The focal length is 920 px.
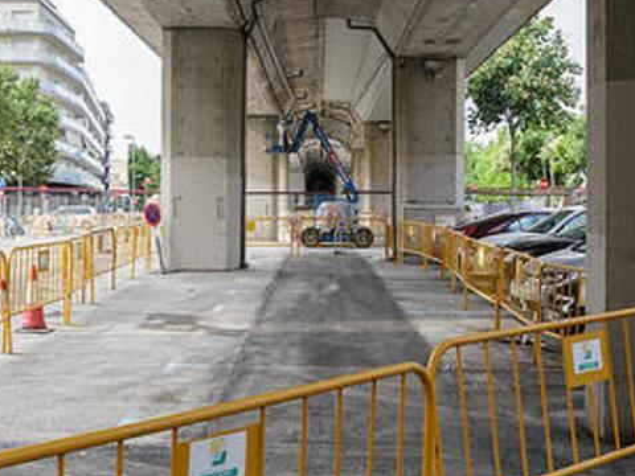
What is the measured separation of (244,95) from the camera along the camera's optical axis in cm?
2361

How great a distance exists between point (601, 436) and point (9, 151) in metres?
59.6

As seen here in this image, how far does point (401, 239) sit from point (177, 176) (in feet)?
25.5

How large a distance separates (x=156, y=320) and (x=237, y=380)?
4.80 metres

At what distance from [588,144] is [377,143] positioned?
1800 inches

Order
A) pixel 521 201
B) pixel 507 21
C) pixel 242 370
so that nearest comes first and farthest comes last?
1. pixel 242 370
2. pixel 507 21
3. pixel 521 201

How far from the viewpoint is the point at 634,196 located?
7043 mm

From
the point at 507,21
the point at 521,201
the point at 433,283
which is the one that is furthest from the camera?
the point at 521,201

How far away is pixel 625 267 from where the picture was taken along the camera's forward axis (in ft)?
23.3

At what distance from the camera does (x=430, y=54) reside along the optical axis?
28.1 m

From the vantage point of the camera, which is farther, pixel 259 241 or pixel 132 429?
pixel 259 241

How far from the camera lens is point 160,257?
72.9ft

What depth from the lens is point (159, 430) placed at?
3.28 m

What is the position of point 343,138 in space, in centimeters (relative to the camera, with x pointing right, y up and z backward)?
(213, 825, -7564)

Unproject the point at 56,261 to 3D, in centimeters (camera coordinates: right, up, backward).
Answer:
(-431, -38, -1513)

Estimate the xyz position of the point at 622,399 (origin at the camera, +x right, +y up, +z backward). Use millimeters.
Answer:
(2307, -1225, -6952)

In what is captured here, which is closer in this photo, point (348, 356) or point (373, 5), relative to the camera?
point (348, 356)

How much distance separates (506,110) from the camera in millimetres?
41755

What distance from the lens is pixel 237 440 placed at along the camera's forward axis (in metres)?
3.37

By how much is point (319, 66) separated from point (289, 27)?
33.0 ft

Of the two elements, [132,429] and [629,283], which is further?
[629,283]

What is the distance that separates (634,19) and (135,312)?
32.7 feet

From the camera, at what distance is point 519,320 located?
41.5ft
